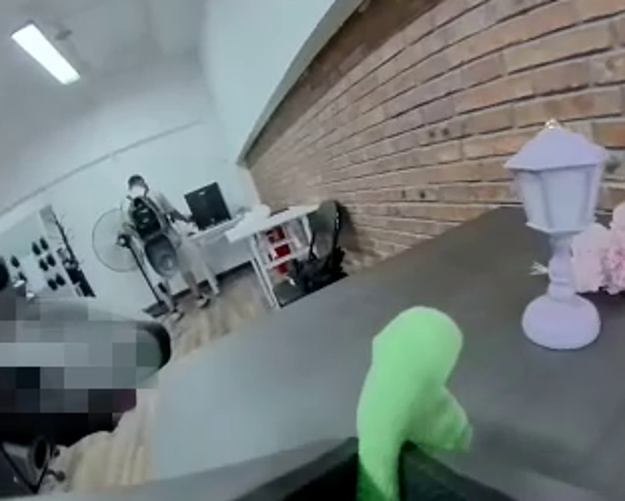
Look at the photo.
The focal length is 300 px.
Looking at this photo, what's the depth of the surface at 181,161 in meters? Seen from the camera, the surface at 181,161 lies at a depth of 4.01 meters.
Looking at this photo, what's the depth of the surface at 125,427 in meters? Seen from the camera, the surface at 125,427 lies at a depth of 1.66 meters.
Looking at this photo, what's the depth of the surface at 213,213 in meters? Seen from the camera, the surface at 213,213 lies at a depth of 3.85 meters.
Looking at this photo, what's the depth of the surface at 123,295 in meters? Seen from the camera, the surface at 123,295 lies at a depth of 3.91 meters.
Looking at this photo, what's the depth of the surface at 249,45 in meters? Seen from the camera, the surface at 249,45 lies at a depth of 1.66 meters.
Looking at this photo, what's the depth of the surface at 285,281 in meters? Seen from the camera, the surface at 285,281 lies at a depth of 1.78 meters.
